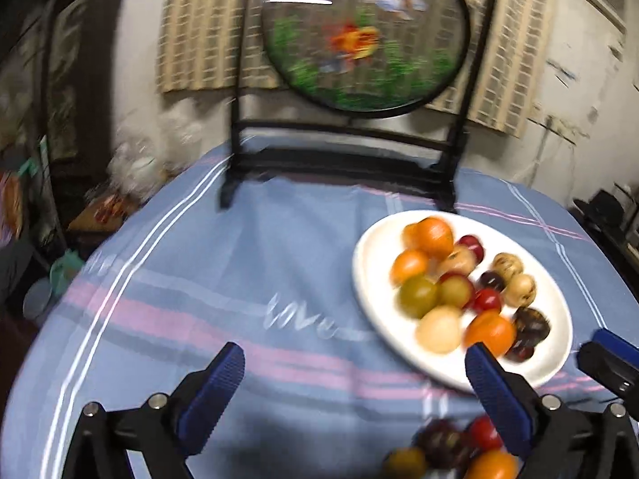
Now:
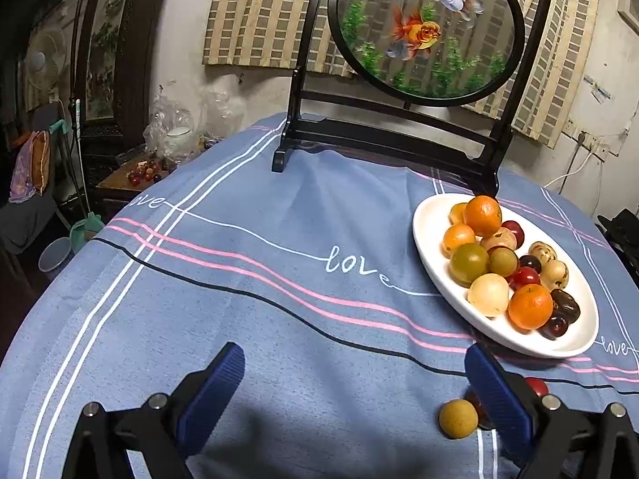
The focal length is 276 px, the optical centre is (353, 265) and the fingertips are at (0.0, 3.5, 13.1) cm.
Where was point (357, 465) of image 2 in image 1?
out of view
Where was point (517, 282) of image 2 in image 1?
[476, 306]
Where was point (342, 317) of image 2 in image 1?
[284, 371]
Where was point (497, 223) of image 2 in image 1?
[448, 246]
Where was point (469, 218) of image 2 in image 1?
[420, 242]
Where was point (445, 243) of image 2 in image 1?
[394, 274]
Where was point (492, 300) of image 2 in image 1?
[442, 338]
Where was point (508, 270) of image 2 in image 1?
[461, 301]
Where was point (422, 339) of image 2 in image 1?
[368, 387]
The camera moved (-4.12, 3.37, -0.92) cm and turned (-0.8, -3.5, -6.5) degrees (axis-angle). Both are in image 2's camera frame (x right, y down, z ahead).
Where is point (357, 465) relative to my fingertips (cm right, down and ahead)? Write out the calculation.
Match in image 1: out of view, so can't triangulate
Depth ≈ 12.6 cm
Right of the camera ≈ 0.2 cm
Down from the camera ≈ 11.4 cm
Offset = (right, down, depth) - fingertips = (0.2, 11.4, 12.6) - (0.0, 3.5, 13.1) = (0.2, 7.9, -0.5) cm
Would the fingertips close on that exact spot? no
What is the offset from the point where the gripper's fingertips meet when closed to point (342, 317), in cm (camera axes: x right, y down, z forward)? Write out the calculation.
Match in image 1: (284, 371)
Lens distortion: too large to triangulate
Depth ≈ 20.4 cm
Right of the camera = (x - centre x) * depth / focal length = (342 - 353) * 20.4 / 276 = -0.8 cm
Down from the camera = (y - centre y) * depth / focal length = (317 - 265) * 20.4 / 276 = 3.8 cm
Offset = (right, down, depth) - fingertips = (-0.8, 3.8, 20.4) - (0.0, 3.5, 13.1) = (-0.8, 0.3, 7.3) cm
Would the fingertips close on that exact spot? no
